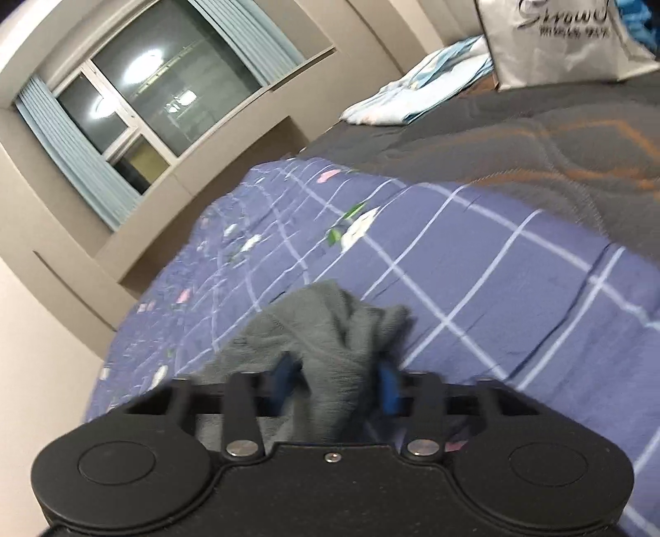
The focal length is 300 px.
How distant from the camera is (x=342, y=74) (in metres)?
1.439

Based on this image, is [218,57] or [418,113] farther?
[218,57]

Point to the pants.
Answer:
(326, 321)

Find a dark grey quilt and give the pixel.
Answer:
(515, 144)

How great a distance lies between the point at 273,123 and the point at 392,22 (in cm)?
102.1

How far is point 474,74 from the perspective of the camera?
548mm

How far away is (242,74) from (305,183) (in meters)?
2.146

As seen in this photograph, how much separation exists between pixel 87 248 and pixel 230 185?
0.965 meters

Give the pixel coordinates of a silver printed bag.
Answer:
(557, 41)

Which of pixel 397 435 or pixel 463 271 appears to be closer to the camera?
pixel 397 435

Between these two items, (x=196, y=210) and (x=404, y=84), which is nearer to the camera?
(x=404, y=84)

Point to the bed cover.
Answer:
[473, 289]

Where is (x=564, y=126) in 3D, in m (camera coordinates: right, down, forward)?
(0.260, -0.180, 0.245)

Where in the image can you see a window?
(165, 91)

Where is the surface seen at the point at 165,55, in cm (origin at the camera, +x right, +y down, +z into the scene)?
(-133.5, -177.8, 161.2)

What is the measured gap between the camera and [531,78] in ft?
1.129

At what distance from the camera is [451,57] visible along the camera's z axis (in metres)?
0.669

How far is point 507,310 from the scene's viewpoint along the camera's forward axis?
0.135m

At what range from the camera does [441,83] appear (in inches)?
24.16

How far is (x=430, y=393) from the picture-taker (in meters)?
0.083

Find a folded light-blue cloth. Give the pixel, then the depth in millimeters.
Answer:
(416,94), 656 millimeters

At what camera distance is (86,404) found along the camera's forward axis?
1218 millimetres

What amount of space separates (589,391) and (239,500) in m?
0.124
